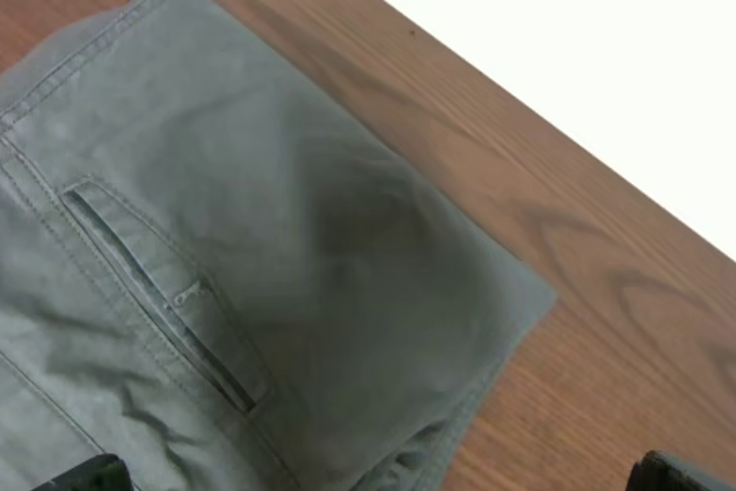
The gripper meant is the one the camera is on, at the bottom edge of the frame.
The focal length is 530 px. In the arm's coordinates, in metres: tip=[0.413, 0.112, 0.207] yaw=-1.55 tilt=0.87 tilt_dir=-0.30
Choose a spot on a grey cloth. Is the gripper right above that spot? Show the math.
Grey cloth: pixel (177, 286)
Going straight down, the gripper lands at: (252, 484)
Error right in the image ≈ -0.043 m
Error up in the image ≈ 0.087 m
Image right, in the arm's axes = (cos(yaw), sin(yaw)) = (cos(-1.55), sin(-1.55)) = (0.021, -1.000)
Image up, in the arm's axes = (-sin(yaw), cos(yaw)) = (1.000, 0.021)
Move = error right × image right + error up × image up = -0.043 × (0.021, -1.000) + 0.087 × (1.000, 0.021) = (0.086, 0.045) m
New position = tip + move = (0.413, 0.112) + (0.086, 0.045) = (0.499, 0.157) m
Length of the move = √(0.086² + 0.045²) = 0.097 m
Lined up (within 0.02 m)? 0.097 ≥ 0.02, so no
